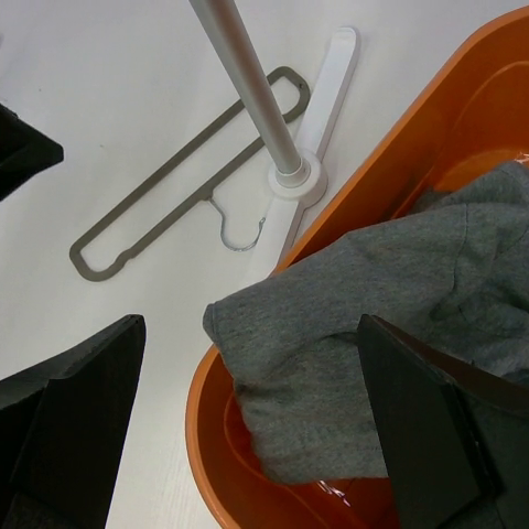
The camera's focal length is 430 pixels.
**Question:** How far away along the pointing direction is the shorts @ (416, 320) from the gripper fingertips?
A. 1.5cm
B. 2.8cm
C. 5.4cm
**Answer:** C. 5.4cm

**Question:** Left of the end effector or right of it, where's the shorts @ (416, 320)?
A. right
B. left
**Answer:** A. right

